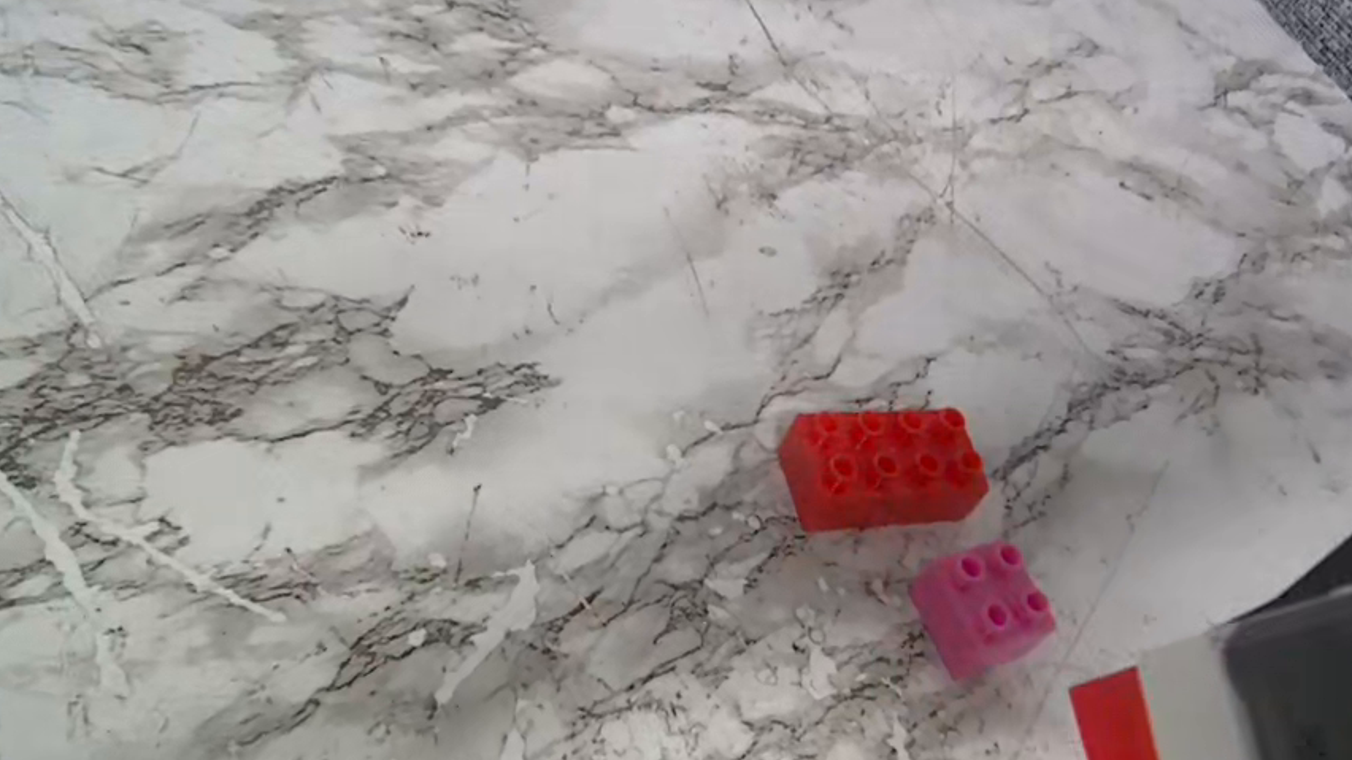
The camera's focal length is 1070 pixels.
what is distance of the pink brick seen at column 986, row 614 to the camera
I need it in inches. 12.3 inches.
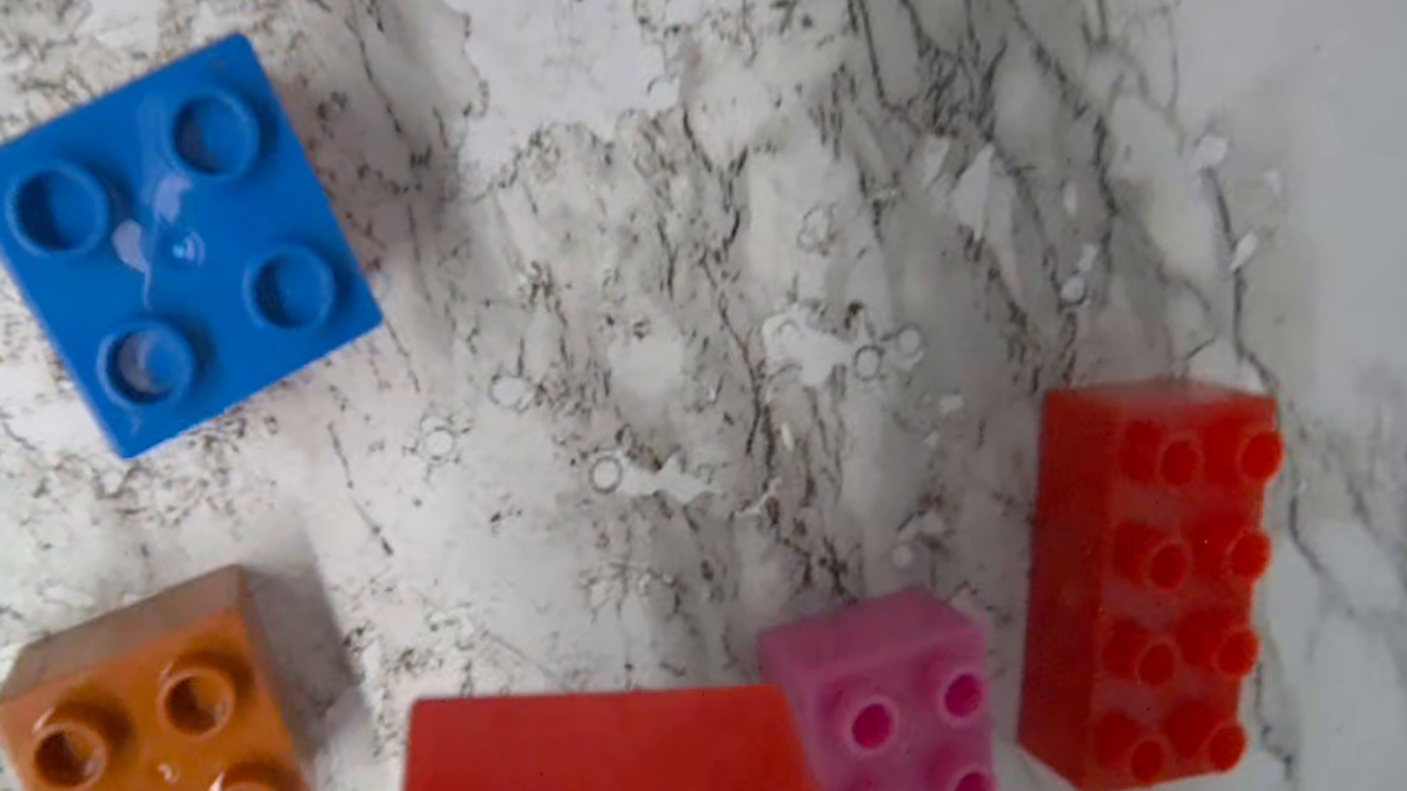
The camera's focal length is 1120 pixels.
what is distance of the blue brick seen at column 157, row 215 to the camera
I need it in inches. 4.4 inches.
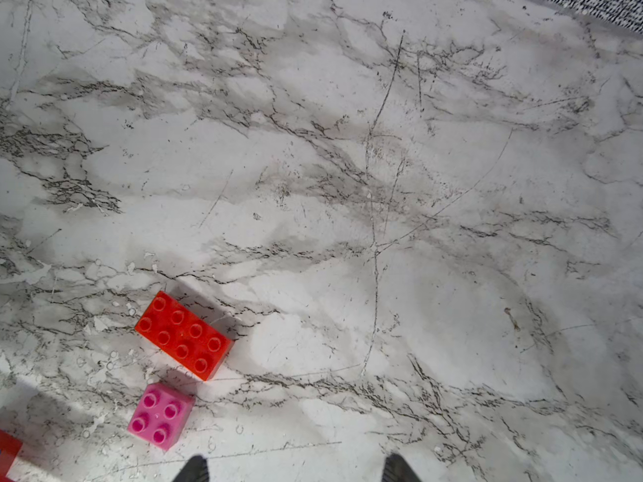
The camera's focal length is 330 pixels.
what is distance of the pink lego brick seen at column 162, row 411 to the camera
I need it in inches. 9.0 inches.
